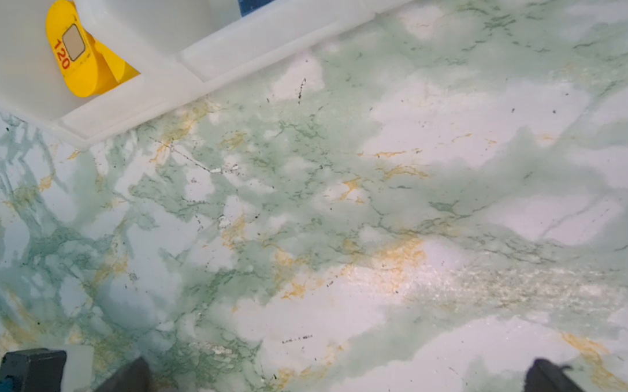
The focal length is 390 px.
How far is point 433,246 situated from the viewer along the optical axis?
223 millimetres

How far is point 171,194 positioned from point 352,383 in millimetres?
186

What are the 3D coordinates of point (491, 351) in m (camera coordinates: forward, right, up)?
(0.222, 0.101, -0.081)

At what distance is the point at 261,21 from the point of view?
7.36 inches

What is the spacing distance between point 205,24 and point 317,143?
101 mm

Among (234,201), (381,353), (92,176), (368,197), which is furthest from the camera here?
(92,176)

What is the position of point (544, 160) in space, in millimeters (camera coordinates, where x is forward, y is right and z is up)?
(185, 114, 17)

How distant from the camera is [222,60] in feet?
0.691

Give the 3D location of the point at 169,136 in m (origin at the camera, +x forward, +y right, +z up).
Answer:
(0.296, -0.108, 0.043)

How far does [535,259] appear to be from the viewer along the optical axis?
0.199 meters

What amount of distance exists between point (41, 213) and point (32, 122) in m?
0.161

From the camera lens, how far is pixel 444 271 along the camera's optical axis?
223mm

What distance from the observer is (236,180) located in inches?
10.89

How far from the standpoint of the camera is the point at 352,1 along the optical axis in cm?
17.0

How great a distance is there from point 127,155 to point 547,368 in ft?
1.044

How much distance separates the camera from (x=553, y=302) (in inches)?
7.87

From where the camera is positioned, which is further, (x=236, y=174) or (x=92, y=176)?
(x=92, y=176)

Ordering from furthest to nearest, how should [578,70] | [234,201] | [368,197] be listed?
[234,201]
[368,197]
[578,70]

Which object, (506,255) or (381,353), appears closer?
(506,255)

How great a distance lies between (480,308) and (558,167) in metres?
0.084

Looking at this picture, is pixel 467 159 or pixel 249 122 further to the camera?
pixel 249 122

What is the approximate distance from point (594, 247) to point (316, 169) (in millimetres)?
152

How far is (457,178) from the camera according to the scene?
8.13 inches
